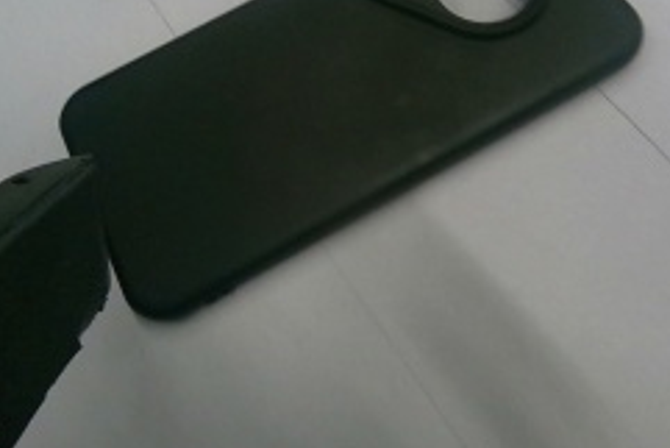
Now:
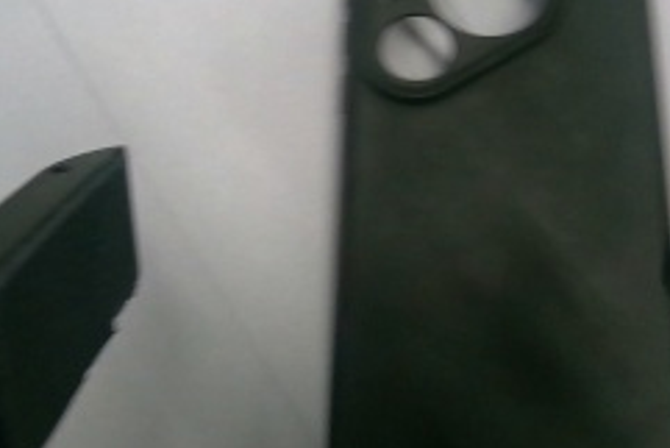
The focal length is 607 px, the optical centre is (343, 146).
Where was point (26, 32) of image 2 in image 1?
[137, 20]
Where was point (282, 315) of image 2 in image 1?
[365, 248]
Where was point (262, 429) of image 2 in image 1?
[350, 346]
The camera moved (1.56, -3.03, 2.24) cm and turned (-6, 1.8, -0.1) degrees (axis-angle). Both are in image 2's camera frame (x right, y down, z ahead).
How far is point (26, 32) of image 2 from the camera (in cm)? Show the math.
Same point in image 1: (137, 20)
Lens distortion: small
Without the rotation = (137, 20) rotated by (6, -1.8, 0.1) degrees = (110, -50)
Shift in x = 110 - 26 = 84 px
Pixels from centre = 110 - 343 = -233 px
Depth = (focal length × move right - pixels from centre × move ahead) / shift = (607 × 1.56 - (-233) × 2.24) / 84 = (946.92 - (-521.92)) / 84 = 1468.84 / 84 = 17.5 cm
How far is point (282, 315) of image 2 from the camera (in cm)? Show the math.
Same point in image 1: (365, 248)
Lens distortion: small
Without the rotation = (365, 248) rotated by (6, -1.8, 0.1) degrees = (346, 184)
Shift in y = 184 - 315 = -131 px
Pixels from centre = 184 - 146 = 38 px
Depth = (focal length × move down - pixels from centre × move ahead) / shift = (607 × (-3.03) - 38 × 2.24) / (-131) = (-1839.21 - 85.12) / (-131) = -1924.33 / (-131) = 14.7 cm
